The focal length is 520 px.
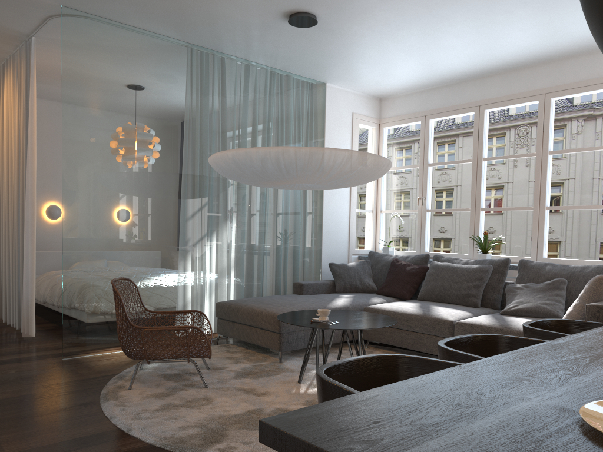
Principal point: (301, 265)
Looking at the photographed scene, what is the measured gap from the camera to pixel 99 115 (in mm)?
4282

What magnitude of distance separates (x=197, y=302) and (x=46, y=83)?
3.50 meters

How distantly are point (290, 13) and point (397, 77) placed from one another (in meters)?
1.94

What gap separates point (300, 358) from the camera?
4399 millimetres

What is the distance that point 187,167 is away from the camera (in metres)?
4.84

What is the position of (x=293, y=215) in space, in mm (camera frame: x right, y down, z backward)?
(-88, -545, -5736)

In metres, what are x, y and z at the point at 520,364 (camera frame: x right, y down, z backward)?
(0.67, 0.30, -1.58)

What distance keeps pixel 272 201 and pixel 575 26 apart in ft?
10.2

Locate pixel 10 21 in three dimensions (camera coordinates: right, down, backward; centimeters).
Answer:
(-245, -205, -438)

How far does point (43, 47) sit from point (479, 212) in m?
4.67

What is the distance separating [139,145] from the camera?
4520mm

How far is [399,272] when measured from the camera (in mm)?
5397

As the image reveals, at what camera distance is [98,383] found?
3.58 metres

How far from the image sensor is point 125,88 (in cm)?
441

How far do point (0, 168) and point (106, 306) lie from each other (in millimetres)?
2399

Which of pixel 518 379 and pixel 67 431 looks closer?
pixel 518 379

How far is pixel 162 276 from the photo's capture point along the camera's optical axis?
4738 mm

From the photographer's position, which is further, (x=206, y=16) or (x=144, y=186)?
(x=144, y=186)

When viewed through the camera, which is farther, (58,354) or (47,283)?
(47,283)

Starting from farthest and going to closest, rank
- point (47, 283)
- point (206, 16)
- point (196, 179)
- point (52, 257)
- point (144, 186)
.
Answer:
point (52, 257) → point (47, 283) → point (196, 179) → point (144, 186) → point (206, 16)

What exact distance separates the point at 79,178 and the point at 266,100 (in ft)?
6.93

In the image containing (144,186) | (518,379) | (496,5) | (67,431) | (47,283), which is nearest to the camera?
(518,379)

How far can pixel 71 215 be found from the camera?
165 inches
